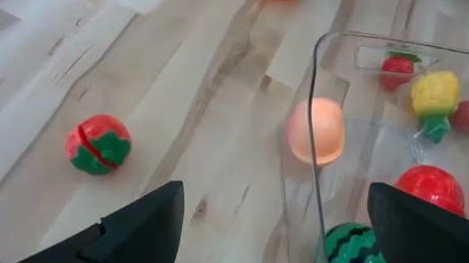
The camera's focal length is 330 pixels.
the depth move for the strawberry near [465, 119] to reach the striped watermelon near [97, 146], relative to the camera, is closer
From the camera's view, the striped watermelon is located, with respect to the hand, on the left.
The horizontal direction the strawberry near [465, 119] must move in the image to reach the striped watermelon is left.
